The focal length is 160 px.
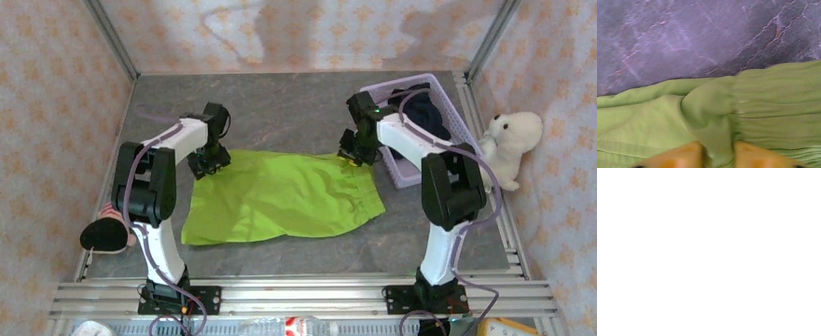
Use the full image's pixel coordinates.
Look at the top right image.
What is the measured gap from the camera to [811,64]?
0.10m

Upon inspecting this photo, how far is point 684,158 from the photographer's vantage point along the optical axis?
2.76 inches

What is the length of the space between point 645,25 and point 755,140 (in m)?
0.12

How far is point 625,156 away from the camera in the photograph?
16.4cm

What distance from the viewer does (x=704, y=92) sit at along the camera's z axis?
113 mm

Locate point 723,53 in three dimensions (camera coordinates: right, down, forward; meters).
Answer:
(0.011, -0.023, 0.124)

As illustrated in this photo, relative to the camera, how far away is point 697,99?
0.11 metres

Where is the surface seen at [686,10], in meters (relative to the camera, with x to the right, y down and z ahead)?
(-0.016, -0.054, 0.122)

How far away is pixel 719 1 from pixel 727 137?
0.296 feet

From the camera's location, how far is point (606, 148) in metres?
0.17

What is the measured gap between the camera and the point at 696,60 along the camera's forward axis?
0.439 feet

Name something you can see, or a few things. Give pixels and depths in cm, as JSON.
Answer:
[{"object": "green hem", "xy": [717, 125], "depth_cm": 10.5}]

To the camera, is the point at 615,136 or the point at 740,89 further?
the point at 615,136

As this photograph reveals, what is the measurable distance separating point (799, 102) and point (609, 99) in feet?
0.59

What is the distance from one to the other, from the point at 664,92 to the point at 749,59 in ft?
0.26

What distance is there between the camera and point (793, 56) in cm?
10.7

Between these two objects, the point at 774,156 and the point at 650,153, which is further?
the point at 650,153

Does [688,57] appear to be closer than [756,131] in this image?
No
